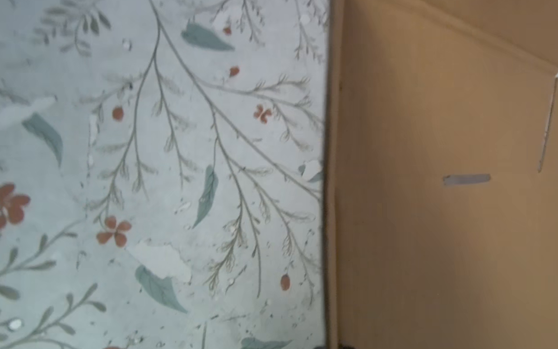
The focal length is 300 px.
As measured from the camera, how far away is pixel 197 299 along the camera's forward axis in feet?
0.55

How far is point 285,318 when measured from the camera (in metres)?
0.17

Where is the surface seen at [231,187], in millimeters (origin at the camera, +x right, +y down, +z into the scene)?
(-26, 8, 189)

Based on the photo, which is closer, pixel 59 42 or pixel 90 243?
pixel 90 243

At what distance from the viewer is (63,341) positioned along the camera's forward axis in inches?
6.04

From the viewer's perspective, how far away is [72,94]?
0.19 m

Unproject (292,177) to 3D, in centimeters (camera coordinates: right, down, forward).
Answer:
(1.1, 0.2, 19.8)

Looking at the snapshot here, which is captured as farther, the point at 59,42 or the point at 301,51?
the point at 301,51

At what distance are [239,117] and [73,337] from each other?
13.4 cm

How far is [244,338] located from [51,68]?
0.17 m

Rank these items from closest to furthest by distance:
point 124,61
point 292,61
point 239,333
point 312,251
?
point 239,333, point 312,251, point 124,61, point 292,61

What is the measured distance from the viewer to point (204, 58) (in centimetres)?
21.5

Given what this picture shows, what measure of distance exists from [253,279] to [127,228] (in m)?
0.07

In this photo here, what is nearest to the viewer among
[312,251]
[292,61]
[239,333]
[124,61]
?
[239,333]

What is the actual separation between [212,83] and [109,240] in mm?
103

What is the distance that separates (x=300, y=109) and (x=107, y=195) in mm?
123

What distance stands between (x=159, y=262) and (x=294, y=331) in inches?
3.15

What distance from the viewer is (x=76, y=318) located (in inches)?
6.18

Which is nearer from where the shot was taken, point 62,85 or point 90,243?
point 90,243

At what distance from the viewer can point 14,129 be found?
0.18m

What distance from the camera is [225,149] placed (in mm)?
196

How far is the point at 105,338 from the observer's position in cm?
15.6

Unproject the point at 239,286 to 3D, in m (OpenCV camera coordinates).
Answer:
(-0.020, 0.058, 0.171)
